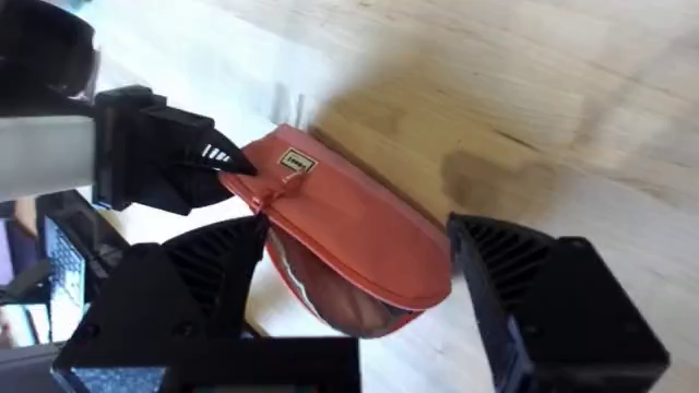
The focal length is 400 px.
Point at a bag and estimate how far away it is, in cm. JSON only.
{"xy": [357, 250], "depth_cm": 31.0}
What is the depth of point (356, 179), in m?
0.36
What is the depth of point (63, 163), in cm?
30.3
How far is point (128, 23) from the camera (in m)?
0.59
